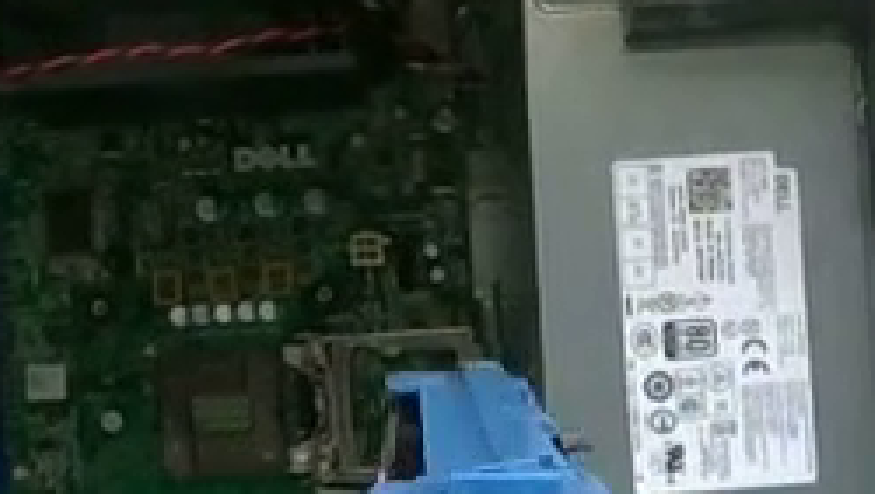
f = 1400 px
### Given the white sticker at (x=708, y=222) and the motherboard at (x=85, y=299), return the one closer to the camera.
The white sticker is nearer the lens.

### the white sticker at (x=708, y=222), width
My estimate is 4.2 centimeters.

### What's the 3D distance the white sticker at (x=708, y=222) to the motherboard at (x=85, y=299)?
approx 22.7 centimeters

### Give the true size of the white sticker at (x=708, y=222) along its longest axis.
7.7 centimeters, roughly.

